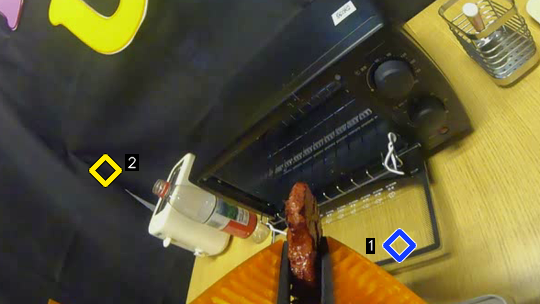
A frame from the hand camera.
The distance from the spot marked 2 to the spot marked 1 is 103 centimeters.
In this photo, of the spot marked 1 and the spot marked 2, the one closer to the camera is the spot marked 1.
